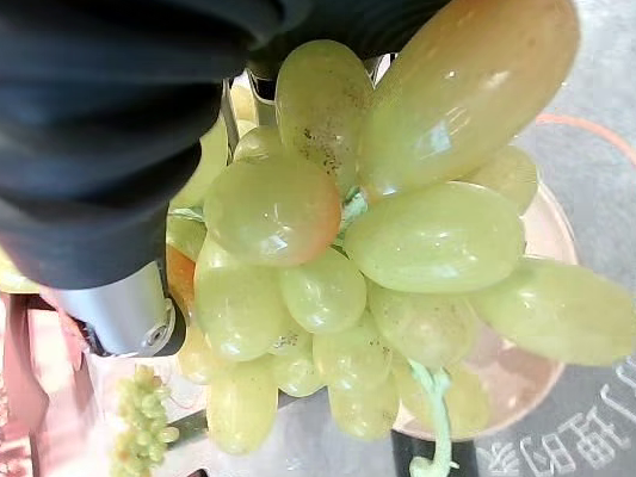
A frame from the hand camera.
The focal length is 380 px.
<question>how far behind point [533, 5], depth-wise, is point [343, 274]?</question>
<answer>~3.6 centimeters</answer>
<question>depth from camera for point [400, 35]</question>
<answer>~8.4 centimeters</answer>
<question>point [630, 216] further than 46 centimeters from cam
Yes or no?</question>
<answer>No</answer>
